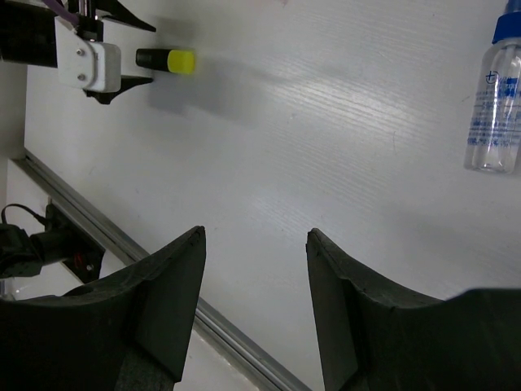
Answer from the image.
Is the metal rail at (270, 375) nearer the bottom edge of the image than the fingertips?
Yes
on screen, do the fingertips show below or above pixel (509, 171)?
Below
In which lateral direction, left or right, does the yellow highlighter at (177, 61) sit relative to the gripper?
Left
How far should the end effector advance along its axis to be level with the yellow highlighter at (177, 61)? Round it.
Approx. 0.29 metres
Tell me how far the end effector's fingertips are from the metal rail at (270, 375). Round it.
Approx. 0.32 metres
